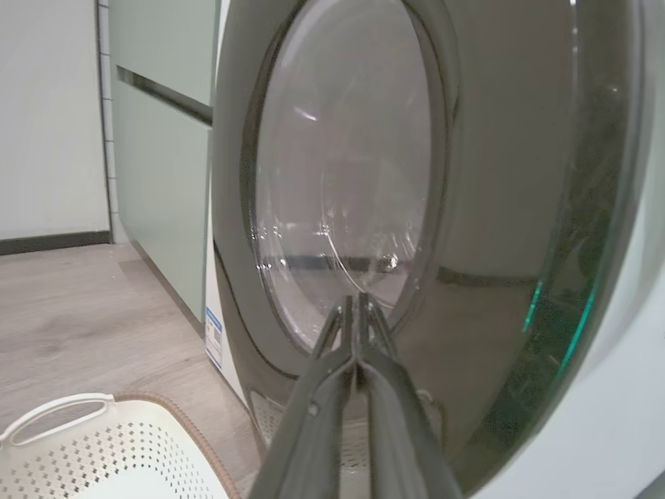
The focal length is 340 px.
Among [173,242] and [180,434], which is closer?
[180,434]

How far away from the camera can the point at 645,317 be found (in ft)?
0.575

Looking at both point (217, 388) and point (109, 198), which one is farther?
point (109, 198)

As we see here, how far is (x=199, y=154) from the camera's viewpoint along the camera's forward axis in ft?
1.829

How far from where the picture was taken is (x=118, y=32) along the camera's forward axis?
75.4 cm

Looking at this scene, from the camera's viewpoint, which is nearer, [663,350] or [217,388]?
[663,350]

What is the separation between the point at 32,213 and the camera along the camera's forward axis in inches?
36.07

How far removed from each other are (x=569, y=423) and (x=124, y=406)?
1.623 feet

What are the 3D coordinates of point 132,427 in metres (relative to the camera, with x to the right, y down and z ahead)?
(-0.265, 0.237, 0.454)

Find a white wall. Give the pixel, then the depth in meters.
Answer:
(0,104), 0.767 meters

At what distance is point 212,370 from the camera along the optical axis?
0.718 metres

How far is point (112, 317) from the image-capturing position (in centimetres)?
79.8

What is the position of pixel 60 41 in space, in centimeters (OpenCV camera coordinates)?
(-62.4, -47.8, 77.3)

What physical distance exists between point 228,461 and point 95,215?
0.828 meters

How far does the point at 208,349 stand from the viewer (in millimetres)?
670

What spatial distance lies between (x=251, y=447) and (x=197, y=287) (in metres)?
0.304

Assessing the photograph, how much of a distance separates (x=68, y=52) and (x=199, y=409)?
860 mm

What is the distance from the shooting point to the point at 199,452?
41.1 centimetres

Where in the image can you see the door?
(360, 172)
